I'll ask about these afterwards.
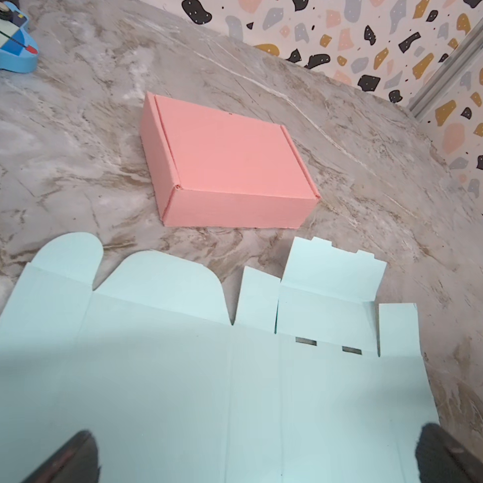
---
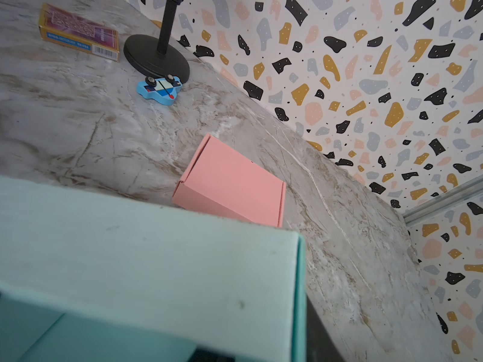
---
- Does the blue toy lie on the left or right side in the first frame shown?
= left
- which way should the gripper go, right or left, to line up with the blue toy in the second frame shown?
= left
